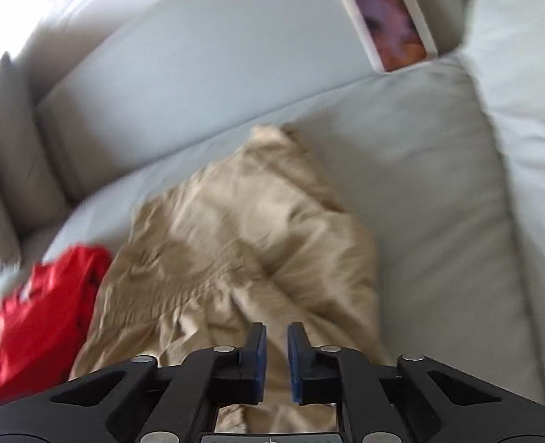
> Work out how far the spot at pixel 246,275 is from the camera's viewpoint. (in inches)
10.9
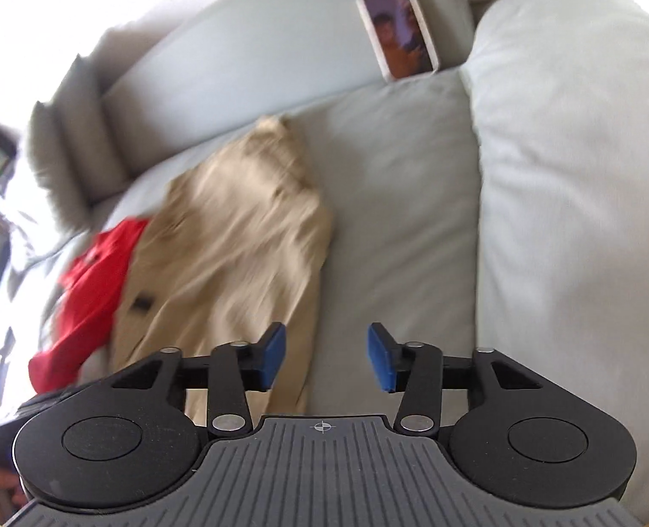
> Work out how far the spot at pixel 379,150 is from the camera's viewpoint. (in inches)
13.5
